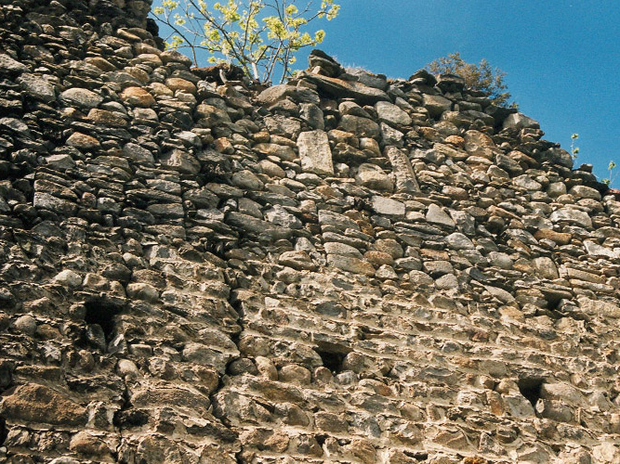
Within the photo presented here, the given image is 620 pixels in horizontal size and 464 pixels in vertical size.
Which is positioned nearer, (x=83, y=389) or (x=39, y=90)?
(x=83, y=389)

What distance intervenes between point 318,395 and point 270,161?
177 cm

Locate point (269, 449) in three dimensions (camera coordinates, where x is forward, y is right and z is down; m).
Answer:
(3.23, -0.19, 1.00)

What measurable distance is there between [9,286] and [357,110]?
3.05 m

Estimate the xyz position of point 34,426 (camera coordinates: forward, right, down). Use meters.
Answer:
(2.79, -1.08, 0.77)

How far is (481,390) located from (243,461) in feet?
5.12

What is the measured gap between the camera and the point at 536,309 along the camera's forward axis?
4.75 metres

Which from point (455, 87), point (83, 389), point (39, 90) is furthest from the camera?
point (455, 87)

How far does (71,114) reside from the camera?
13.7ft

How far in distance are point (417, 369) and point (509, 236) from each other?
166 cm

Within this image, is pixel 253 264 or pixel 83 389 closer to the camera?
pixel 83 389

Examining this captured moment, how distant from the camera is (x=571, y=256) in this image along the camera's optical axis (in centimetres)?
524

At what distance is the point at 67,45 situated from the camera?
4631 millimetres

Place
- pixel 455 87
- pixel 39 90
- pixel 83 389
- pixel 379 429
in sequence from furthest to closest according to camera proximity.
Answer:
pixel 455 87
pixel 39 90
pixel 379 429
pixel 83 389

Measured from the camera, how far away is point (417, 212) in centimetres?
495

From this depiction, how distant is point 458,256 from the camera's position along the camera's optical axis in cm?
481

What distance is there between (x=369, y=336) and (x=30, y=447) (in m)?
1.94

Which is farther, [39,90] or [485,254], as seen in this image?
[485,254]

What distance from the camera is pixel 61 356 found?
307cm

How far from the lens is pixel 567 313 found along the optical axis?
4.80 m

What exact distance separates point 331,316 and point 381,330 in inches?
12.2

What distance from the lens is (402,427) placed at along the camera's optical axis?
3619 millimetres

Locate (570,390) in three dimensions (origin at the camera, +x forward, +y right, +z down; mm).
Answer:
(4254, 1584, 965)
